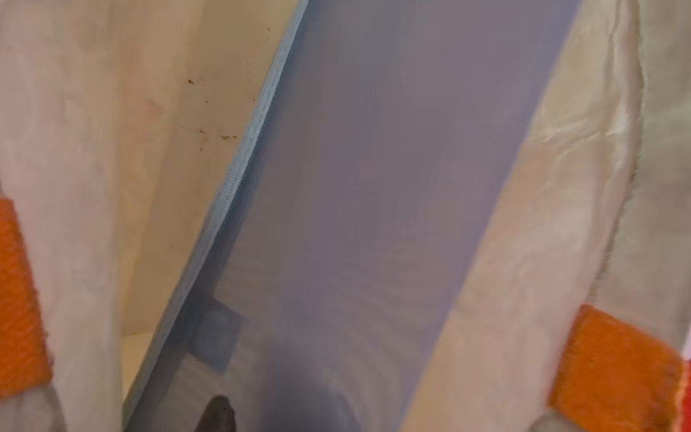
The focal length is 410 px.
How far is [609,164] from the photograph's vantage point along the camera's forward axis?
17.1cm

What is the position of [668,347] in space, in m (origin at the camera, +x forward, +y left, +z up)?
(0.153, -0.099, -0.038)

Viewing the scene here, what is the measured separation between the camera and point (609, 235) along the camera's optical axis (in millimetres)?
169

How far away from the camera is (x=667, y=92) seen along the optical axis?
16.1 centimetres

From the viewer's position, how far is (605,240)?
0.554 feet

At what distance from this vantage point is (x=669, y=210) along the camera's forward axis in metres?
0.162

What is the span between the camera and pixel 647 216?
0.541 feet

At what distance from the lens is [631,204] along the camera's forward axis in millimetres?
168

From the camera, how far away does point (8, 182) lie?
6.4 cm

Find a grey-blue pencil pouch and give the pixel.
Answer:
(425, 114)

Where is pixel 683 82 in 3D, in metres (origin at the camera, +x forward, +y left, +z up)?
(0.159, -0.111, 0.043)
